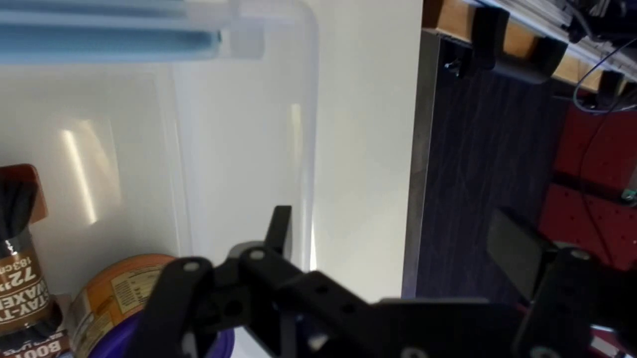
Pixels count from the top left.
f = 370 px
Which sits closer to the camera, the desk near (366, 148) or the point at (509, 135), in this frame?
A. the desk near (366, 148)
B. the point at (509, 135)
A.
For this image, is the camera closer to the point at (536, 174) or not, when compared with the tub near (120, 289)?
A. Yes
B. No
B.
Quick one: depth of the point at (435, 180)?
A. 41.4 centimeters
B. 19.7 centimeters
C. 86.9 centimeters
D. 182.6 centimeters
D.
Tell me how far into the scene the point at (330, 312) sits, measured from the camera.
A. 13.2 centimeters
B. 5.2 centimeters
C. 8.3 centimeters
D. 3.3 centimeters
C.
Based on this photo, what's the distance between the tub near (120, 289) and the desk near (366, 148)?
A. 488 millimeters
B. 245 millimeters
B.
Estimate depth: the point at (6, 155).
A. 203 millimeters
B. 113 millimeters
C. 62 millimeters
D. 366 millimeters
A.
